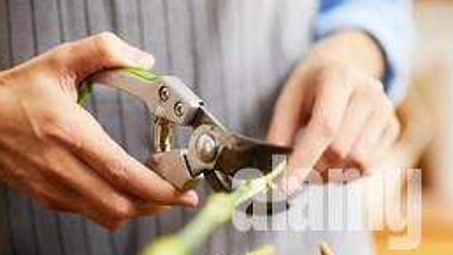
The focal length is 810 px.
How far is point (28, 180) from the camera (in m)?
0.69
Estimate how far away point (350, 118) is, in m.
0.74
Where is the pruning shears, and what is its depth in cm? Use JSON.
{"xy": [202, 127], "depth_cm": 63.6}
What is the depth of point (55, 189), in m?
0.69
